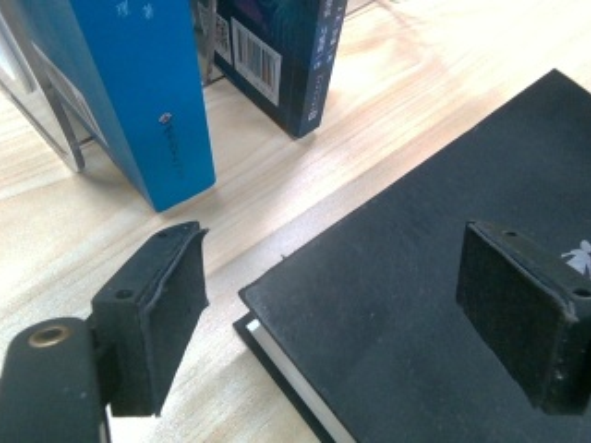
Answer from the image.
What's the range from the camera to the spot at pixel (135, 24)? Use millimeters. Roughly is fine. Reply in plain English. I'd say 93 mm.
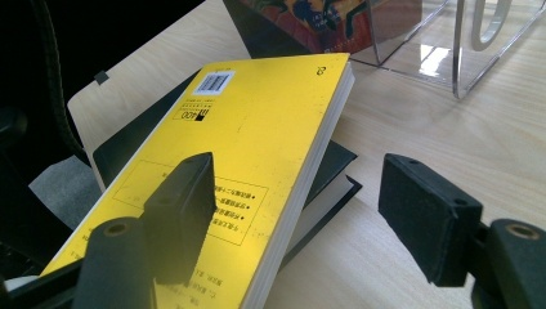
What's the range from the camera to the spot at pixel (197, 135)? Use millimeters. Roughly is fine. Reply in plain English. I'd say 207 mm.
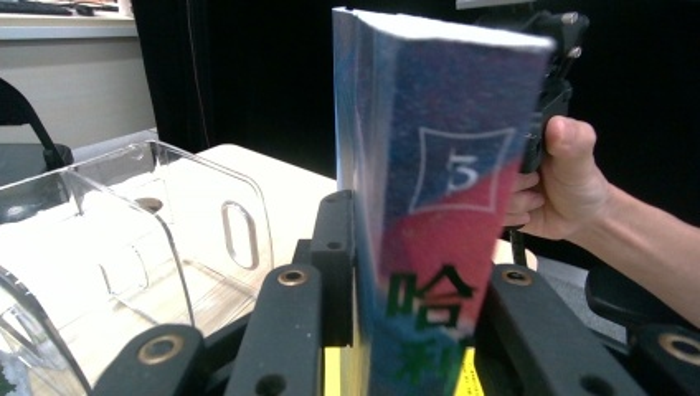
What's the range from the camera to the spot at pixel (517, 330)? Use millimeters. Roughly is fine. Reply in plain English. I'd say 56 mm.
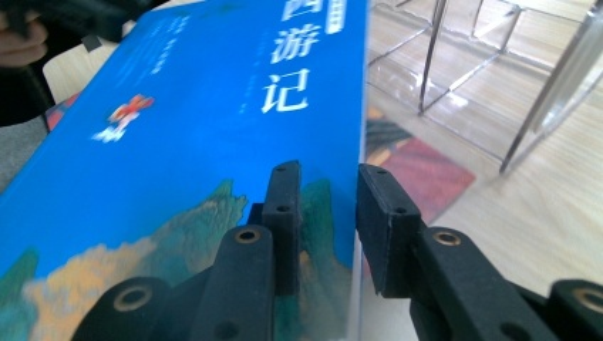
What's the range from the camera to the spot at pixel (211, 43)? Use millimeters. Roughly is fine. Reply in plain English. I'd say 223 mm.
